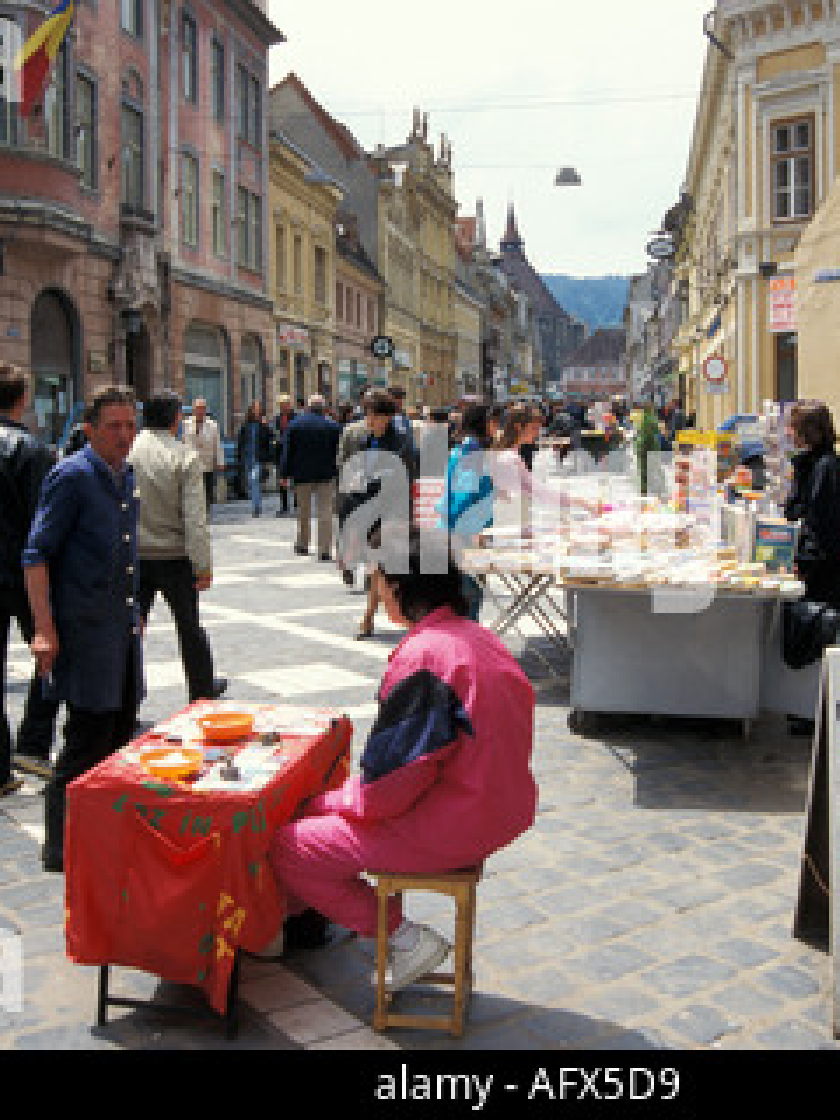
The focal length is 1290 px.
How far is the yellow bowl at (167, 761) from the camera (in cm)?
368.4
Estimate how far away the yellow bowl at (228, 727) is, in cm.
404.7
